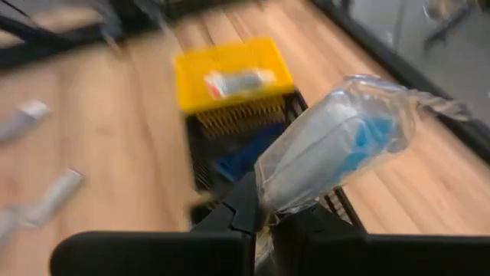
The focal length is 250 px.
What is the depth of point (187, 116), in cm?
31.8
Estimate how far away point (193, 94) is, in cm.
34.6
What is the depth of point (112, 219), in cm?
30.3
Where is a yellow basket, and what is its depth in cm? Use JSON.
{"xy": [233, 57], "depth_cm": 39.1}
